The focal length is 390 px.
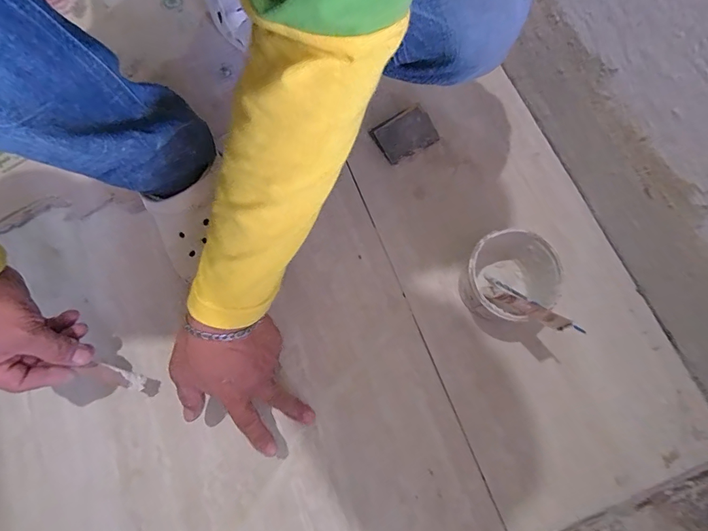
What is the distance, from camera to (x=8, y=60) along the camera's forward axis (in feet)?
0.742

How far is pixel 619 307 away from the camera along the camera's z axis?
461mm

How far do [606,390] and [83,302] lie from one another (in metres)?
0.624

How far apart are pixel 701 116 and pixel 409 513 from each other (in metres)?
0.466

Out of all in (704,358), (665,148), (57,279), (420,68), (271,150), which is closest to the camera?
(271,150)

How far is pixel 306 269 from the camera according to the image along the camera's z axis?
0.474 m

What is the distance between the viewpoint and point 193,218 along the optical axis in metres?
0.434

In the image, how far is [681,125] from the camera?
359 mm

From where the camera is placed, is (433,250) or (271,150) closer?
(271,150)

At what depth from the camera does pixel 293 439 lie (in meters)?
0.423

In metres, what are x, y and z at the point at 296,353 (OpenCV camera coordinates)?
(-0.067, 0.102, 0.450)

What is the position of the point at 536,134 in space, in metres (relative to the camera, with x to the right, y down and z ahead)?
(0.250, -0.180, 0.531)

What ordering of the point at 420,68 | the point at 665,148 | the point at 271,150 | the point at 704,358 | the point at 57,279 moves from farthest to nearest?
the point at 57,279, the point at 704,358, the point at 665,148, the point at 420,68, the point at 271,150

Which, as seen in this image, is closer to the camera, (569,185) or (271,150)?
(271,150)

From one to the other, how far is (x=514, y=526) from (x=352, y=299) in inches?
11.56

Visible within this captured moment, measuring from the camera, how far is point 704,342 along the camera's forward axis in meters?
0.415

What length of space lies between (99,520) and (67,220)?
350 mm

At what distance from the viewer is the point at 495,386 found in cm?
43.7

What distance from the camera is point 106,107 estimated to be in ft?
1.043

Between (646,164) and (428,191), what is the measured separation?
0.771ft

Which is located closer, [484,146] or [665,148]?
[665,148]

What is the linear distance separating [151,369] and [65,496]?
0.497ft

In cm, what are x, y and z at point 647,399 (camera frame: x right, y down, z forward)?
(33.1, 15.1, 43.5)
